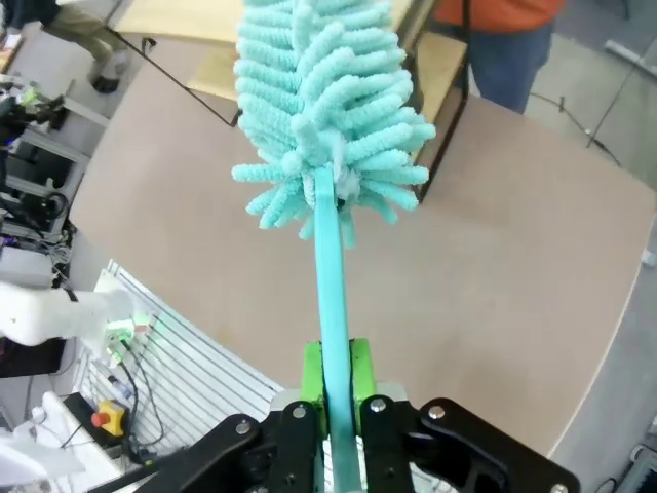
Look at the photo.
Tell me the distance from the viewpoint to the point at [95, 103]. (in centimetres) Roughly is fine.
205 cm
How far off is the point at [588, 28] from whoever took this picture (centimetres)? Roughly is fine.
114 cm
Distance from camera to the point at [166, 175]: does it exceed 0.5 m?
yes
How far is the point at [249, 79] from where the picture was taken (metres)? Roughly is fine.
0.15 m
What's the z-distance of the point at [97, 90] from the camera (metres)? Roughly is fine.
2.02 m
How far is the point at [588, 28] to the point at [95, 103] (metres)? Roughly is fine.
2.89 m
